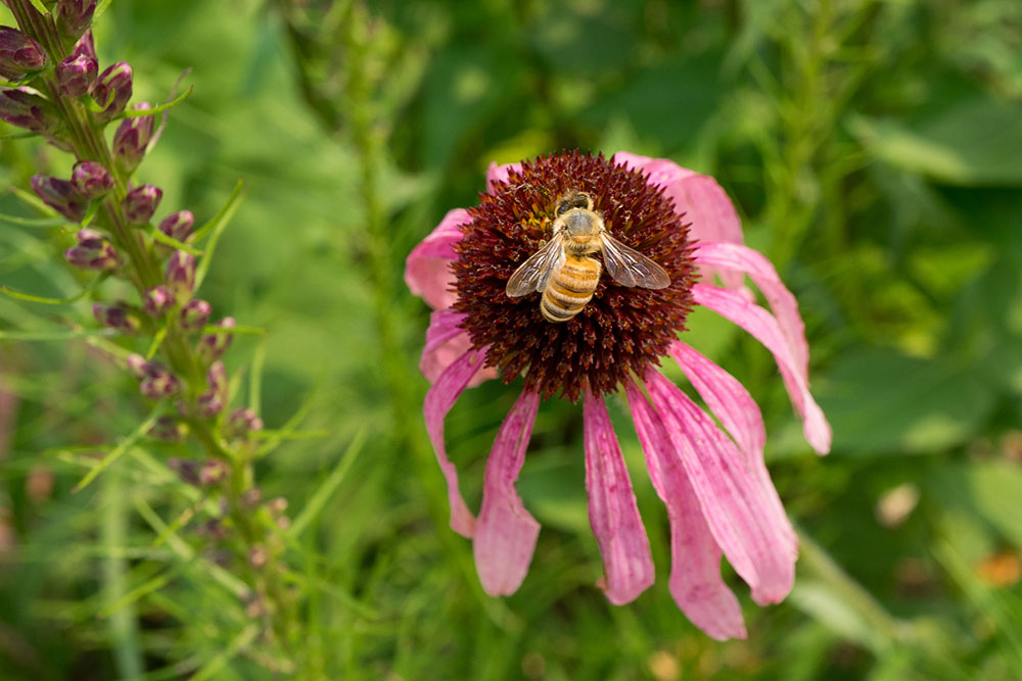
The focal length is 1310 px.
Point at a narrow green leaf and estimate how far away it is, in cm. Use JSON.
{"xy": [216, 231], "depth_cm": 13.0}
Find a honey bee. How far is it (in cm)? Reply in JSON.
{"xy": [575, 262], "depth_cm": 13.9}
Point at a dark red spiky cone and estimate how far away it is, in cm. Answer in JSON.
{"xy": [612, 304], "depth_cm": 14.6}
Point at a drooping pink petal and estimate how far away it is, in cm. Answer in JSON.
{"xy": [685, 532], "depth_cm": 14.1}
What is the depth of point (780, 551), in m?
0.14
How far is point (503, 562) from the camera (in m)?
0.14
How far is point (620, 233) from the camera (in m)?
0.15
